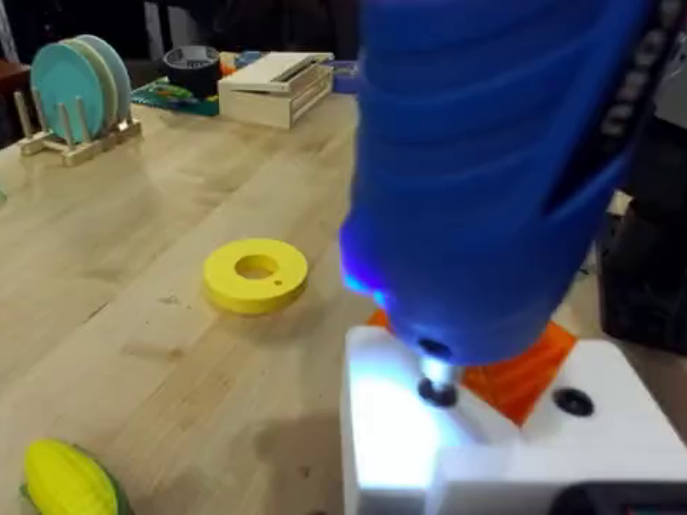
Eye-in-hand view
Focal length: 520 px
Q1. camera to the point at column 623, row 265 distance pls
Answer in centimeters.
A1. approximately 46.5 cm

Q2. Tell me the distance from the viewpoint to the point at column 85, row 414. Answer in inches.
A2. approximately 13.2 in

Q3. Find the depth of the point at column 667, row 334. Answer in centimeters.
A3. approximately 41.4 cm

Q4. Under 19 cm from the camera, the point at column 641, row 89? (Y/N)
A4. Y

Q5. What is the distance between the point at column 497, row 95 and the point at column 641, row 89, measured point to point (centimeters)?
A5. approximately 2.4 cm

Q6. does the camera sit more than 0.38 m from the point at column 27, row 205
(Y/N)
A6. Y

